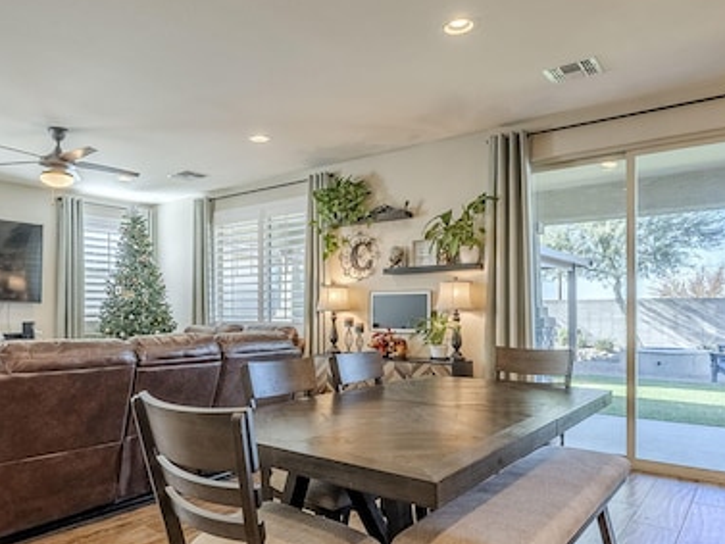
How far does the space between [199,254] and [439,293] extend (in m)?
3.55

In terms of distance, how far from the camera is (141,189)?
6927 millimetres

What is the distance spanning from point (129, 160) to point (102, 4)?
10.1ft

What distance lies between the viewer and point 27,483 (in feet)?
8.12

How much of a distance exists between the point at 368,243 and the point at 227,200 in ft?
7.65

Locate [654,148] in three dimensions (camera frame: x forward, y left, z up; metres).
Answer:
(4.48, -2.12, 0.89)

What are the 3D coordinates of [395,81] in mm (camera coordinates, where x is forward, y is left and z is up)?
(3894, -193, 1278)

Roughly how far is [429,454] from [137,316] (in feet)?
19.2

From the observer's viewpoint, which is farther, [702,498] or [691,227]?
[691,227]

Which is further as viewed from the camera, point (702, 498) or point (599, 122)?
point (599, 122)

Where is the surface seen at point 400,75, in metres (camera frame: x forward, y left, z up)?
(3.80, -0.23, 1.28)

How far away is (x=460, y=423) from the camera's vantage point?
196 centimetres

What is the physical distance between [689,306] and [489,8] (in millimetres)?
2671

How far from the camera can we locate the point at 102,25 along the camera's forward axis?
116 inches

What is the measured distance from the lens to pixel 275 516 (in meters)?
1.71

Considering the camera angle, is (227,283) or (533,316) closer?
(533,316)

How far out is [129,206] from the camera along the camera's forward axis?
7.51 metres

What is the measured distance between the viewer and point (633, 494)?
3.74 m

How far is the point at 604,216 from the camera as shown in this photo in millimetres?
4678

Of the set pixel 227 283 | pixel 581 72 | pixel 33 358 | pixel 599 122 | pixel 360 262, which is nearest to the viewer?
pixel 33 358

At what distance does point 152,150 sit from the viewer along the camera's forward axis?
5.29 metres

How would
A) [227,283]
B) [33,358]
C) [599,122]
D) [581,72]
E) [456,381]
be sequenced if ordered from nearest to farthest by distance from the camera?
1. [33,358]
2. [456,381]
3. [581,72]
4. [599,122]
5. [227,283]

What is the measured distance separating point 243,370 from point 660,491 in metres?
3.09
